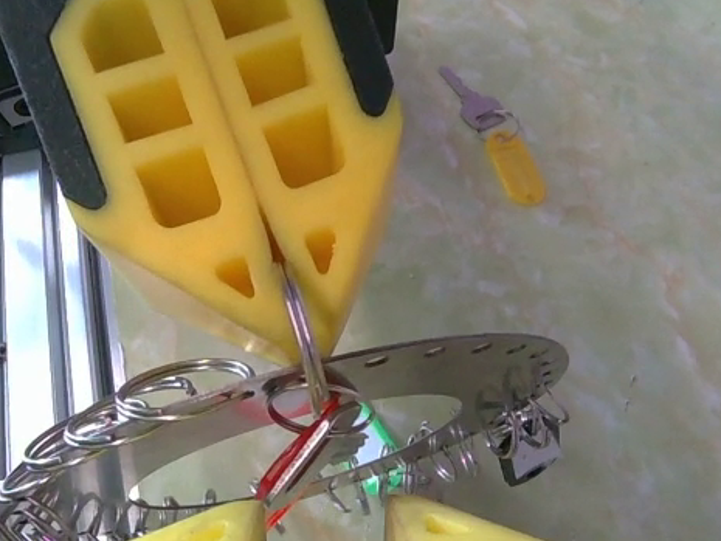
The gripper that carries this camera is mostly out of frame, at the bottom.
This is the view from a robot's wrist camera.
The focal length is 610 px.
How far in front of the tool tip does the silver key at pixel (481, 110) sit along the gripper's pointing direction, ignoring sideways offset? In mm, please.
291
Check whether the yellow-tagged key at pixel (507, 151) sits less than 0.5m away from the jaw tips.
Yep
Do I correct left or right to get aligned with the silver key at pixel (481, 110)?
right
